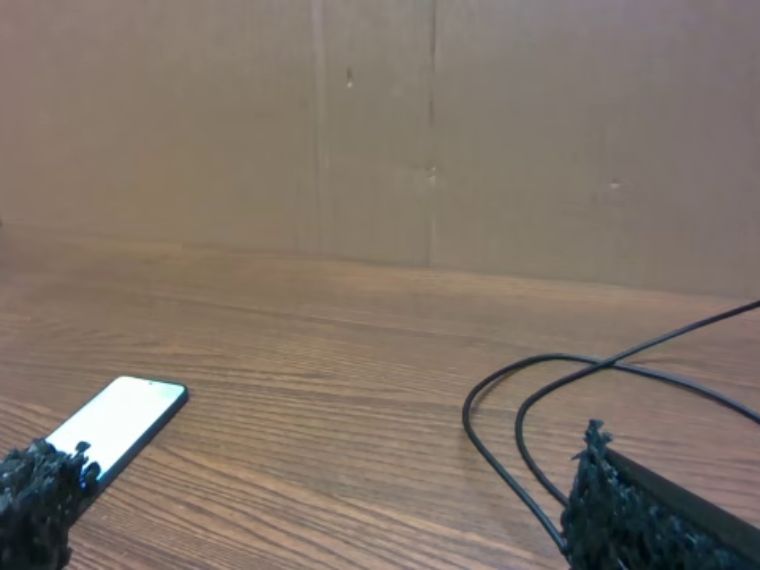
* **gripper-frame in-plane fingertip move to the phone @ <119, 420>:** 16.6 cm to the left, 19.3 cm down
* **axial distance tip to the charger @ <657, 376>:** 27.9 cm
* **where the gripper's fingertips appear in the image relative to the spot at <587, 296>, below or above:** Below
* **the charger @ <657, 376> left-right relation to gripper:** Right
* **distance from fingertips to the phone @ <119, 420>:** 35.5 cm
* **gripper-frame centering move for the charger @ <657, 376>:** 26.7 cm to the right, 17.2 cm down
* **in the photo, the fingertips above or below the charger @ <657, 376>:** Below
